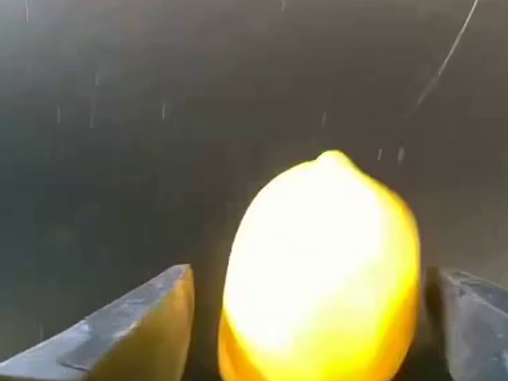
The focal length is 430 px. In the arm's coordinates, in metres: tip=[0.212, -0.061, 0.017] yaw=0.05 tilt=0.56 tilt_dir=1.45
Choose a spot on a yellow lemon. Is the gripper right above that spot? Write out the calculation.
Yellow lemon: pixel (318, 295)
Spot straight below the gripper: (318, 281)
Gap right in the picture ≈ -0.002 m
Gap up in the picture ≈ -0.004 m
Picture right, in the arm's axes = (cos(yaw), sin(yaw)) = (cos(0.05), sin(0.05)) = (0.999, 0.050)
Picture up, in the arm's axes = (-sin(yaw), cos(yaw)) = (-0.050, 0.999)
Move = gap right · picture right + gap up · picture up = -0.002 · (0.999, 0.050) + (-0.004) · (-0.050, 0.999) = (-0.002, -0.004) m
Goal = tip + move = (0.212, -0.061) + (-0.002, -0.004) = (0.210, -0.065) m
Distance to move = √((-0.002)² + (-0.004)²) = 0.004 m
Lined up (within 0.02 m)? 0.004 < 0.02, so yes
